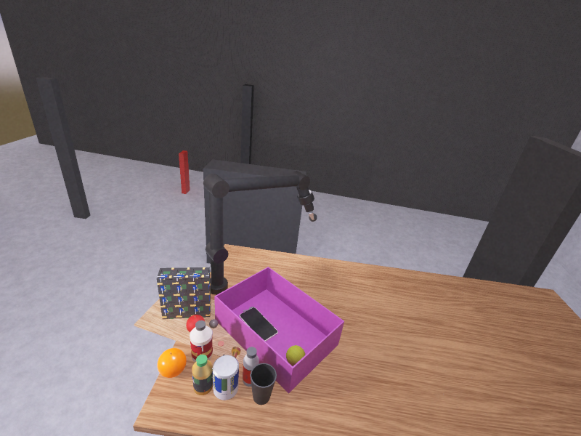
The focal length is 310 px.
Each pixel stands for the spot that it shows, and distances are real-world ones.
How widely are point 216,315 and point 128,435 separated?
39.54 inches

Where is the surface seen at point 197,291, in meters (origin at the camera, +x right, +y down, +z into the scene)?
(-0.327, 0.260, 1.094)

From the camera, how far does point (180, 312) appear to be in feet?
3.710

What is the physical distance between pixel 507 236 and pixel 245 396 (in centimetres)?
181.0

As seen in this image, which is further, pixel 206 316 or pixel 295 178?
pixel 295 178

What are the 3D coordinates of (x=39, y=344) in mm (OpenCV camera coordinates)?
(-1566, 791, 1935)

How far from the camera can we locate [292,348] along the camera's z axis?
1.007 m

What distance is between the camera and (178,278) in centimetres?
105.3

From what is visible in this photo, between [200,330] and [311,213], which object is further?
[311,213]

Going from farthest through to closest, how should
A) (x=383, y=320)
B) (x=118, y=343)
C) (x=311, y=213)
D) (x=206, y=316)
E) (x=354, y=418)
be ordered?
(x=118, y=343)
(x=311, y=213)
(x=383, y=320)
(x=206, y=316)
(x=354, y=418)

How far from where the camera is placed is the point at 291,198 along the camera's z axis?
94.35 inches

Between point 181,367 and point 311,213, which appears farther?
point 311,213

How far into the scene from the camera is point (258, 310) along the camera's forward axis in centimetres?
119.9

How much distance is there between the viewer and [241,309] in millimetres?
1208

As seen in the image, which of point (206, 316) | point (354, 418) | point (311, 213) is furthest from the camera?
point (311, 213)

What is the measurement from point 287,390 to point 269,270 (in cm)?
45.4

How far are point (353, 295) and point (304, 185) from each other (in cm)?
52.4

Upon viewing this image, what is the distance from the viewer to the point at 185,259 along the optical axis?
2.799 metres

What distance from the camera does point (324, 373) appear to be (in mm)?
1014

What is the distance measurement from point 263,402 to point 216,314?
356mm

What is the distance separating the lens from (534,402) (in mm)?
999

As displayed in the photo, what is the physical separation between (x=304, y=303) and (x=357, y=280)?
0.377 metres

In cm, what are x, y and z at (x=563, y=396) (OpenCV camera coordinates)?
(90.4, 59.1, 102.7)
